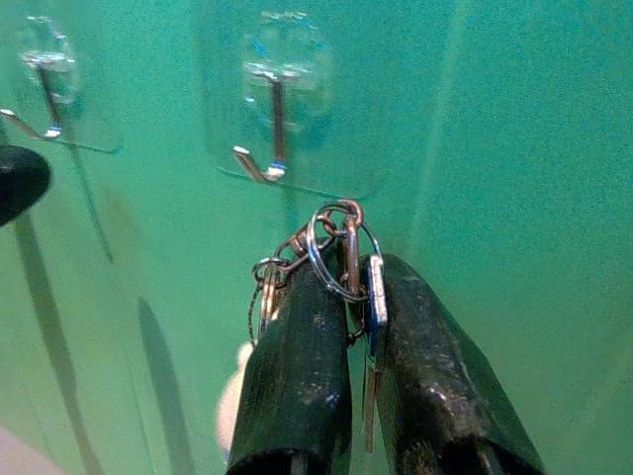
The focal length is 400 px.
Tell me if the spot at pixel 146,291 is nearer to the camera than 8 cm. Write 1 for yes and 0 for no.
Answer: 0
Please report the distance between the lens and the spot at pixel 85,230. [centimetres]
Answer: 17.2 cm
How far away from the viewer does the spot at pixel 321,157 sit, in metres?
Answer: 0.106 m
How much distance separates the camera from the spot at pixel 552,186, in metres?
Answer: 0.087 m
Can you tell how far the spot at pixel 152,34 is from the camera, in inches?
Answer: 4.6 in
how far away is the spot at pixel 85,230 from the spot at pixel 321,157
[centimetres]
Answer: 12.2 cm
